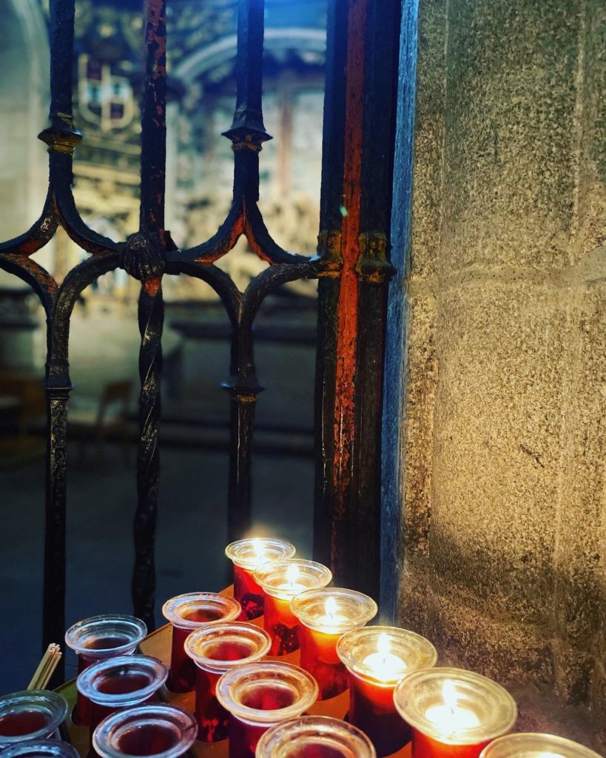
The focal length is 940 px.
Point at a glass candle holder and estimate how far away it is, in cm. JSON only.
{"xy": [215, 664], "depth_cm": 66.8}
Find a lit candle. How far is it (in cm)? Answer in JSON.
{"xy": [328, 632], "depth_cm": 70.3}
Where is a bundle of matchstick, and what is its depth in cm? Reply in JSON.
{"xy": [45, 668], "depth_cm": 73.6}
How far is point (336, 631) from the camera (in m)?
0.700
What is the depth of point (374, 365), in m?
0.895
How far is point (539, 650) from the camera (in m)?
0.736
